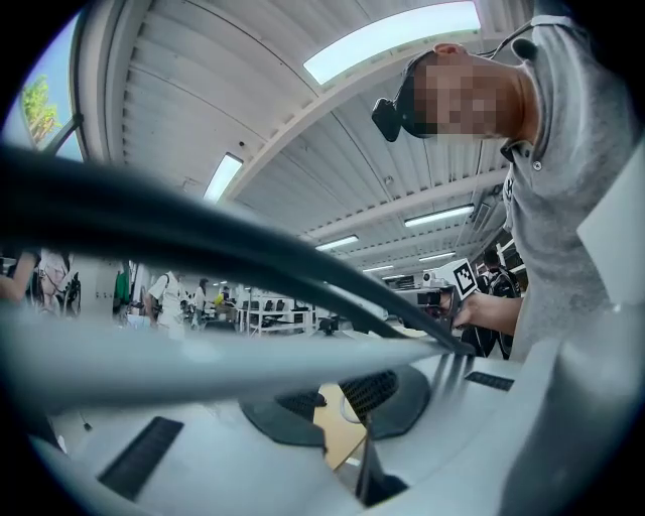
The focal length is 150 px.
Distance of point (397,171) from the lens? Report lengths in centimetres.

184.0 cm.

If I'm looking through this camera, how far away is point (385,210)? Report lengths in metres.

2.549 m.

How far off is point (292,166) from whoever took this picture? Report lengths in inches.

70.7 in.

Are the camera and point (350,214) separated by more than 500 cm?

No.

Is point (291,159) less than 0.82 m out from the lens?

No.

